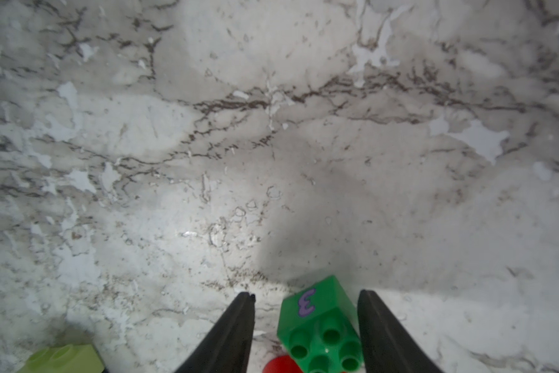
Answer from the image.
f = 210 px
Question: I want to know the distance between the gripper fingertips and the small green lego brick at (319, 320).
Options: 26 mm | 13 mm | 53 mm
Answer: 13 mm

